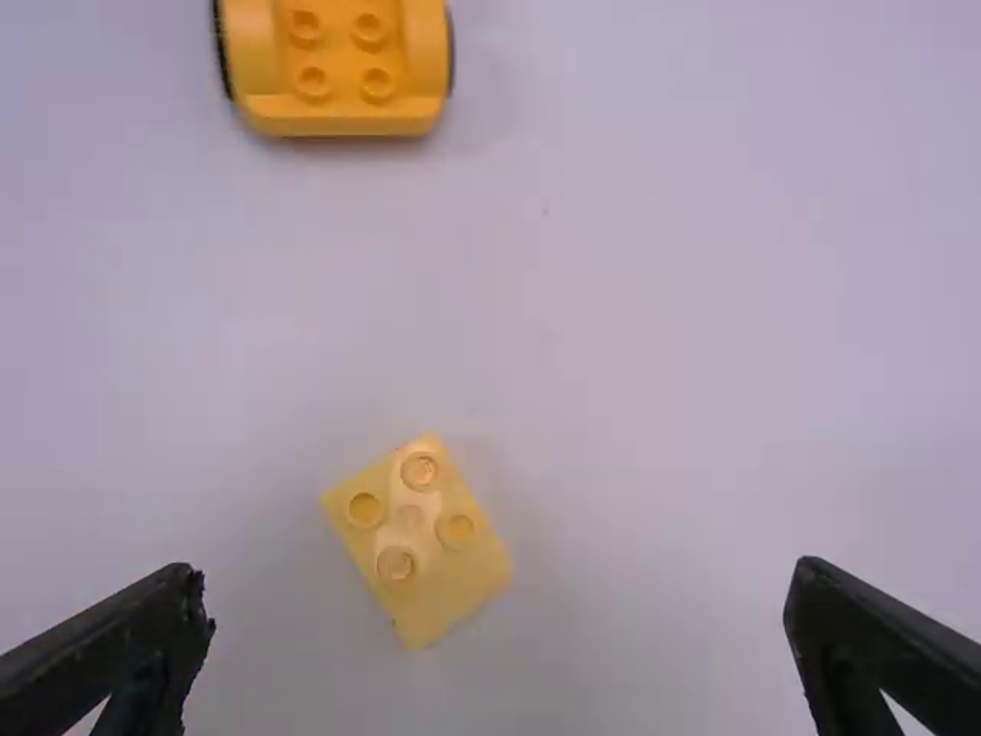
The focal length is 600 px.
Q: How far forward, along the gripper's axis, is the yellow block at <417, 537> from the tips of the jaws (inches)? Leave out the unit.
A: 1.6
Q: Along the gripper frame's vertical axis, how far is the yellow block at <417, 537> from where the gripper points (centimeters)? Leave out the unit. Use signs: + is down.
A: 2.4
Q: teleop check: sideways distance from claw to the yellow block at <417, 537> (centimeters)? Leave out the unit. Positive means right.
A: -1.9
